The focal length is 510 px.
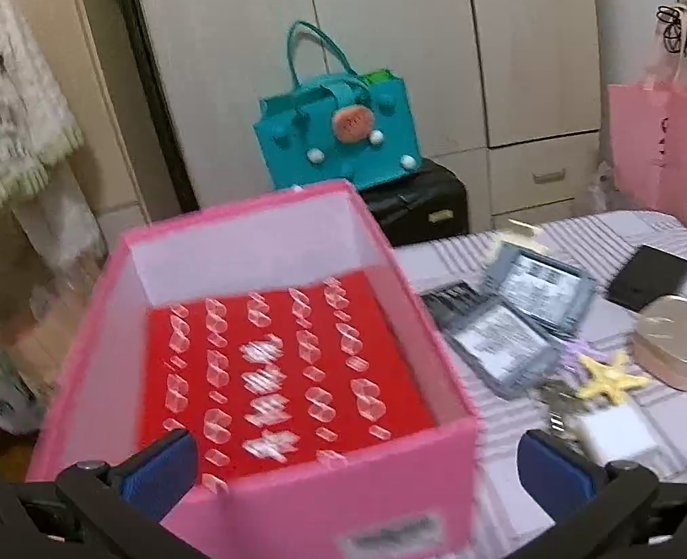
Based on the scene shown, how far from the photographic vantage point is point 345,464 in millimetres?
177

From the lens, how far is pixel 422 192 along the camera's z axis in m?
0.997

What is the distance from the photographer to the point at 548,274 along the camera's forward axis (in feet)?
1.331

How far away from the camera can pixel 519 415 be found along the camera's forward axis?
32.1cm

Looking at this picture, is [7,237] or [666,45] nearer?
[666,45]

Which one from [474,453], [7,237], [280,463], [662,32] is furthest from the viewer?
[7,237]

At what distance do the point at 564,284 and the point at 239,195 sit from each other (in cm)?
88.8

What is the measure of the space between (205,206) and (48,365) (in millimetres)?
515

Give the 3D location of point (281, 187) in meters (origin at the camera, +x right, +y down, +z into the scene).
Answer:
(-0.121, -0.181, 0.973)

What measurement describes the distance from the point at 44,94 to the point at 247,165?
0.506 m

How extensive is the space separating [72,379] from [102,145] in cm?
105.7

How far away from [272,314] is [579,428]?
10.28 inches

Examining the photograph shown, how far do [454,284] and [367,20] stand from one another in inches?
31.23

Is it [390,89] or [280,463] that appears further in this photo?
[390,89]

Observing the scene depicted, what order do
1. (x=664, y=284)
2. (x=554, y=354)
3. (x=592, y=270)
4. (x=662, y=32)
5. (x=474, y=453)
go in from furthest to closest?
(x=662, y=32)
(x=592, y=270)
(x=664, y=284)
(x=554, y=354)
(x=474, y=453)

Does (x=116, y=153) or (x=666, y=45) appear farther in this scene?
(x=116, y=153)

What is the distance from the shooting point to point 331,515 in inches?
7.67

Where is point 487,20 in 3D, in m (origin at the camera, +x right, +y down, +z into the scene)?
(0.327, -0.608, 1.035)

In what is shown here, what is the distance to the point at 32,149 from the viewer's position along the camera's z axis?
3.069 ft

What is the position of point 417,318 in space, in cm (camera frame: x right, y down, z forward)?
(3.9, 2.1, 26.6)

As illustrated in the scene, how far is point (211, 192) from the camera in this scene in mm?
1133

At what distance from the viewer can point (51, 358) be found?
97.7cm

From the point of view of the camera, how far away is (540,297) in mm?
399
